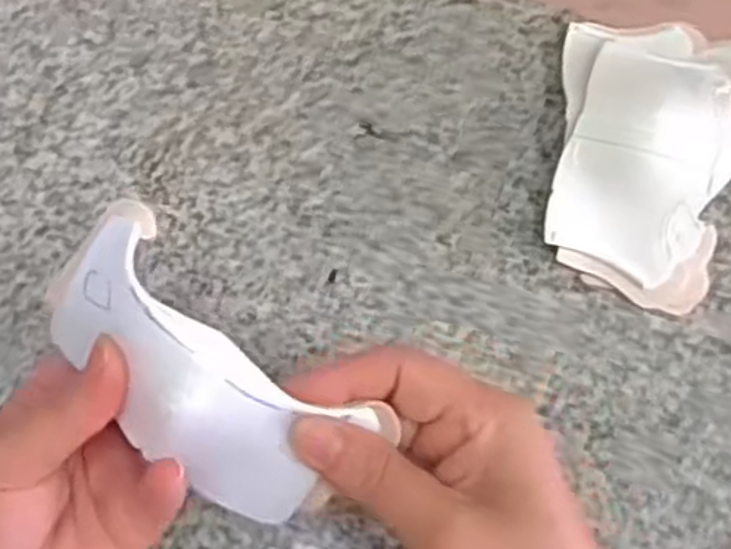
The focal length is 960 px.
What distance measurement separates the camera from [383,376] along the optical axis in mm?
308

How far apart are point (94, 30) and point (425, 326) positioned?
7.86 inches

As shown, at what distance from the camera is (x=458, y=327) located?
0.419m

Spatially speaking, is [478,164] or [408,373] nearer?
[408,373]

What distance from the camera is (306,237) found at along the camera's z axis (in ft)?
1.363

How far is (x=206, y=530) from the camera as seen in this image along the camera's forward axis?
381mm

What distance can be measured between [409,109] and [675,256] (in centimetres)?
12.8

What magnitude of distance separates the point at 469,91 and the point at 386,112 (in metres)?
0.041

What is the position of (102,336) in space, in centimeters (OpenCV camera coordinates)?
(-8.5, 2.0, 30.0)

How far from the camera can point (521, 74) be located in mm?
450

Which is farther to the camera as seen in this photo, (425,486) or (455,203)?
(455,203)

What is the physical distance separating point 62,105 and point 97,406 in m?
0.169

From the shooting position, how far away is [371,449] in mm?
306

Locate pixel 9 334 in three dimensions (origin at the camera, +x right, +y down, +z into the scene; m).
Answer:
(-0.148, 0.025, 0.385)

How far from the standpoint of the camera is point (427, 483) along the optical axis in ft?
0.980

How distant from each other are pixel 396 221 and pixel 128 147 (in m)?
0.122

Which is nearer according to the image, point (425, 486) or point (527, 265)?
point (425, 486)

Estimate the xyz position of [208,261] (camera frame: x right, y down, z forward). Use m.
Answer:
(-0.068, -0.006, 0.407)

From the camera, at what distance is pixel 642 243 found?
416 millimetres

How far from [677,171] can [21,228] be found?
276 millimetres

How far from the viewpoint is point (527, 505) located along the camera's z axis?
29.2 centimetres
